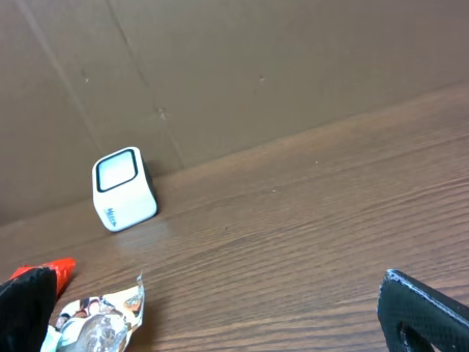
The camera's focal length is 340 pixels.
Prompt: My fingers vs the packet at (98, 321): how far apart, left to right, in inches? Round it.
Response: 5 inches left

